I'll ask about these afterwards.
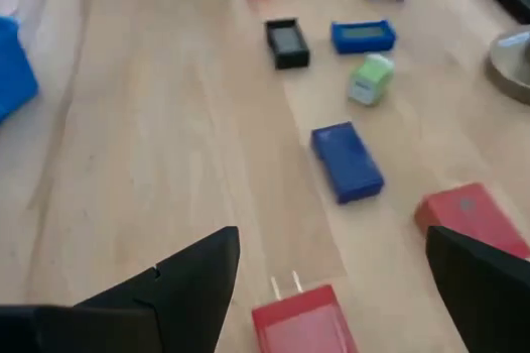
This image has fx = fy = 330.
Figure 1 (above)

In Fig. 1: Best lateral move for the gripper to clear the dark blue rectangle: left.
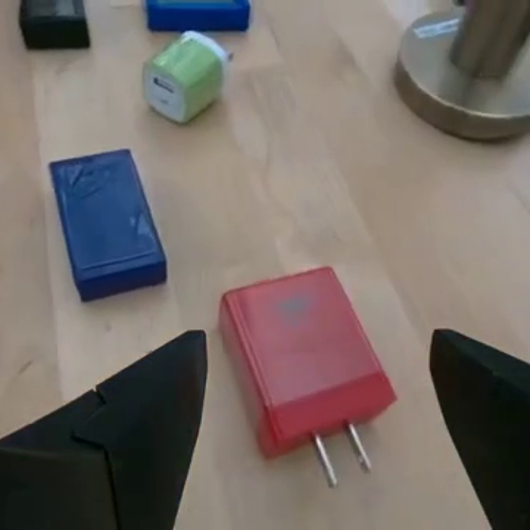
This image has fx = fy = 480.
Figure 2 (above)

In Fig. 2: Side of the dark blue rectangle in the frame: left.
